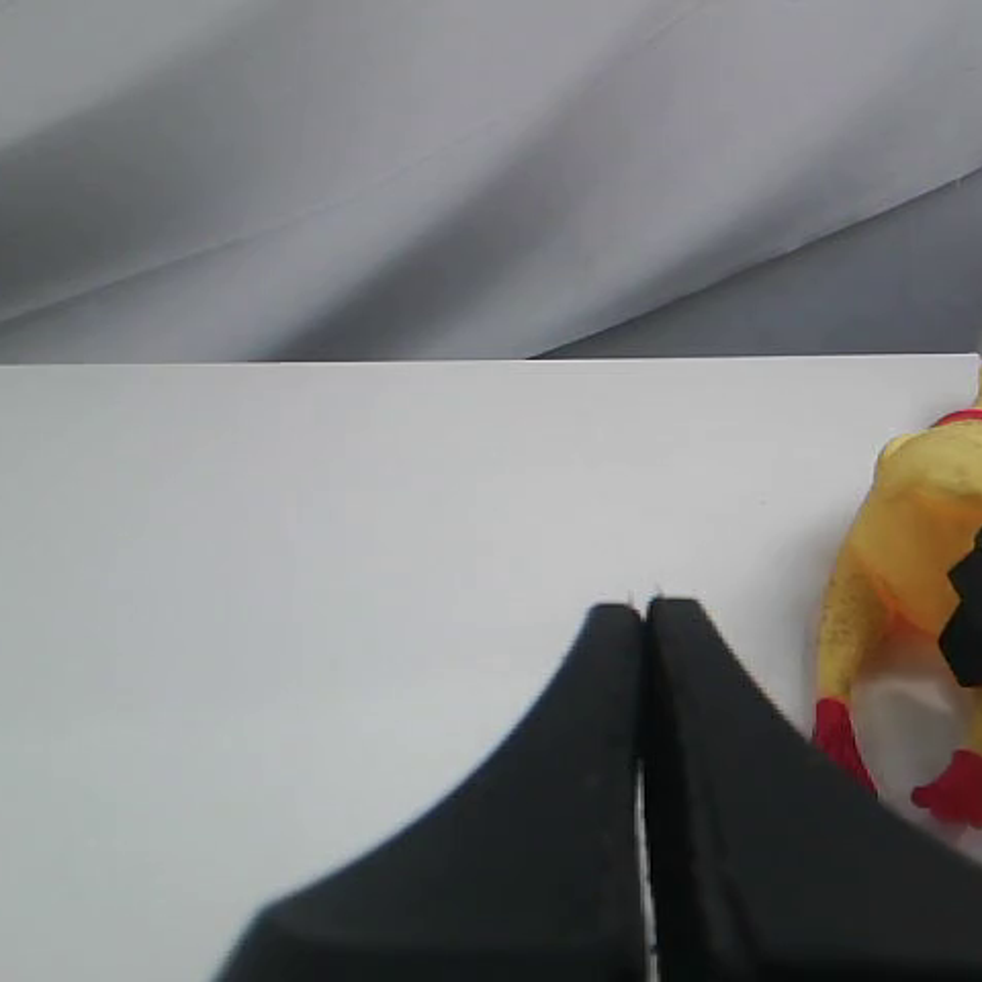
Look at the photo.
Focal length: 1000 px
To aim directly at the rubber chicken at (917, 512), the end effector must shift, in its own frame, down.
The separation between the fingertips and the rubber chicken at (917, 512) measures 10.7in.
